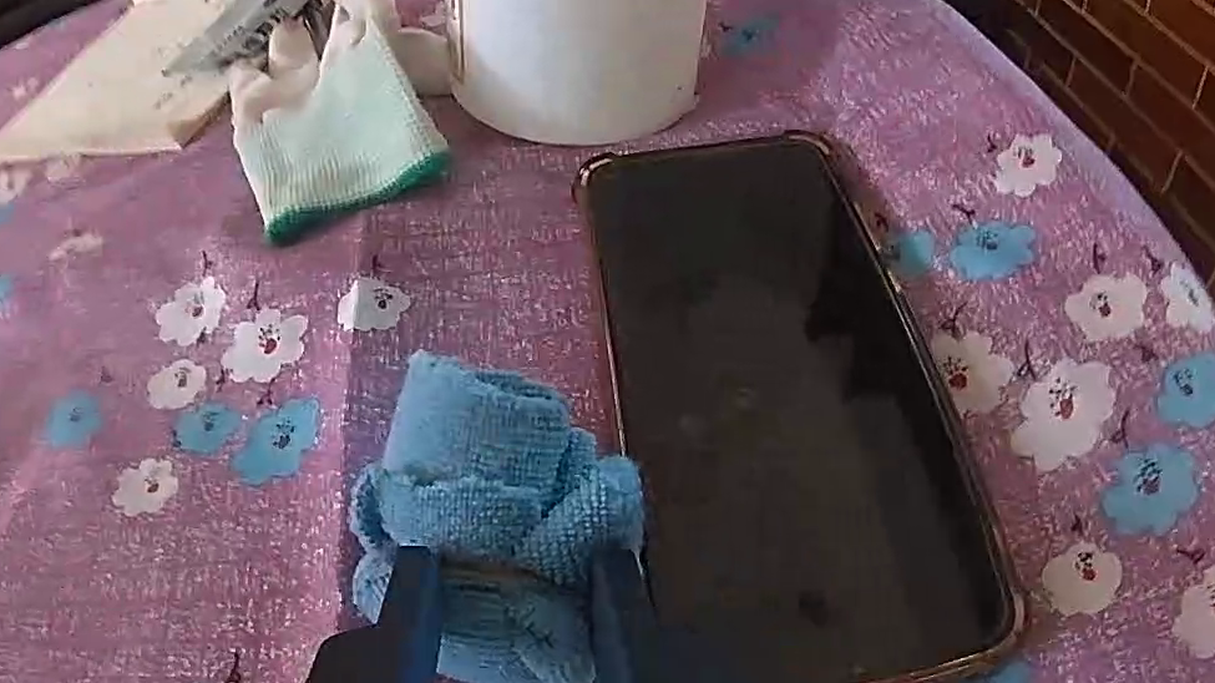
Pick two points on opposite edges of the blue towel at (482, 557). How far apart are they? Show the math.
Physical size ≈ 5.1 cm
Endpoints: (443, 674), (540, 387)
Size in pixels = √((540 - 443)² + (674 - 387)²) = 303 px
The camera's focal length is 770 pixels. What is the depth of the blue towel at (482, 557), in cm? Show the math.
Distance from the camera = focal length · physical size / size in pixels = 770 · 5.1 / 303 = 13.0 cm
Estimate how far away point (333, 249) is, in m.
0.217
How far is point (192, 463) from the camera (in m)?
0.187
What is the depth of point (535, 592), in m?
0.116
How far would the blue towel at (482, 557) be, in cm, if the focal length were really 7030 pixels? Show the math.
Distance from the camera = focal length · physical size / size in pixels = 7030 · 5.1 / 303 = 118.3 cm
